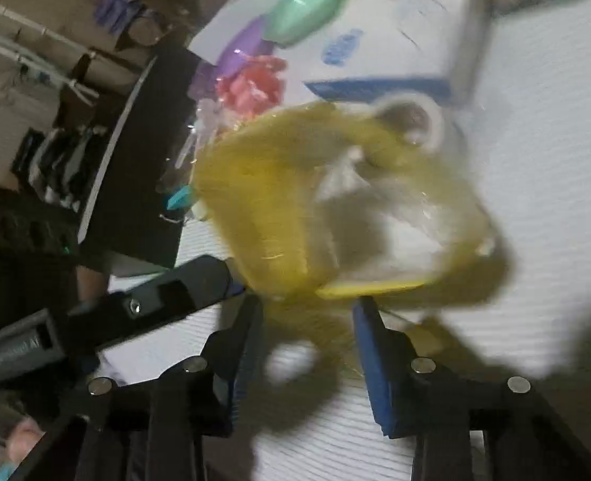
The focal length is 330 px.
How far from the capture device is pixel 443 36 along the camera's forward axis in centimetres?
15.5

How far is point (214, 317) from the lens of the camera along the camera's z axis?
0.293 m

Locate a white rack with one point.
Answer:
[13, 34]

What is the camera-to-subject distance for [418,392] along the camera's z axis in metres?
0.070

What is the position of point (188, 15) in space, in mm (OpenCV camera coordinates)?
(-521, -1047, 1208)

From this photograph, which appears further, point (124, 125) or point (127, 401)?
point (124, 125)

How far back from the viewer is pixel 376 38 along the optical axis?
0.659ft

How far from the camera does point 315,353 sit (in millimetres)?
199

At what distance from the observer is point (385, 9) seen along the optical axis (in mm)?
202

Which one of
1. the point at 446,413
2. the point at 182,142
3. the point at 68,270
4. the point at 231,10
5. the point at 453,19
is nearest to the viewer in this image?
the point at 446,413

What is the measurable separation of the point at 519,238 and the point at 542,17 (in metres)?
0.151

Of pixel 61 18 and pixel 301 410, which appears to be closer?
pixel 301 410

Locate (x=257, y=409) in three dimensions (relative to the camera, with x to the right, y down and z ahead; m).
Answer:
(-0.029, 0.128, 0.222)

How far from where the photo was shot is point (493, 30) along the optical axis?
0.155 meters

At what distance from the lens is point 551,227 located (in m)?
0.117

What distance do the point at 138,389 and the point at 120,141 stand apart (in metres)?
0.365

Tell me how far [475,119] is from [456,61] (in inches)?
1.65

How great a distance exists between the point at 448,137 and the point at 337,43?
141mm
